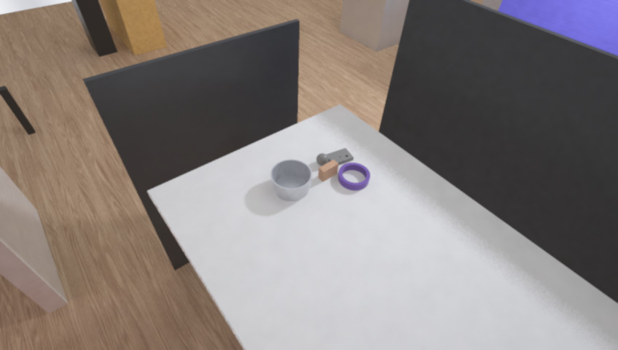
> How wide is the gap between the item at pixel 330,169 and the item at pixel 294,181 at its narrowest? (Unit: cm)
3.1 cm
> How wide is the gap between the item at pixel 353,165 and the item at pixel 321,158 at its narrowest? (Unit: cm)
4.7 cm
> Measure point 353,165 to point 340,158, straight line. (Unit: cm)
5.5 cm
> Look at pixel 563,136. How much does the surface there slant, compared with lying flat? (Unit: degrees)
90 degrees
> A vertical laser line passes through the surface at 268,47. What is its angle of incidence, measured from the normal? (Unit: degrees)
90 degrees
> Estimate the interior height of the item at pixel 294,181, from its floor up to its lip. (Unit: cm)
5.7 cm
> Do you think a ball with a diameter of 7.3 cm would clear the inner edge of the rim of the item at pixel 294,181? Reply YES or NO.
YES
